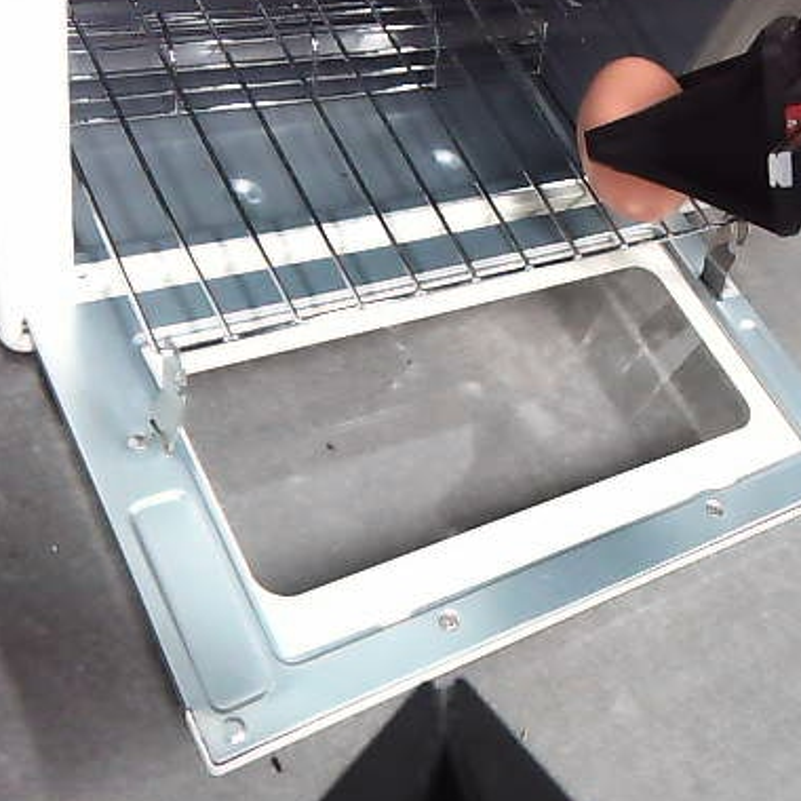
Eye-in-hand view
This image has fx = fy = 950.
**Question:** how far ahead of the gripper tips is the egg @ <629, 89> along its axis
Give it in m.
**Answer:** The forward offset of the egg @ <629, 89> from the gripper's fingertips along the tool axis is 0.277 metres.

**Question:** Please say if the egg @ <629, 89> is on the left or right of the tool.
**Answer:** Compared with the jaws, the egg @ <629, 89> is off to the right.

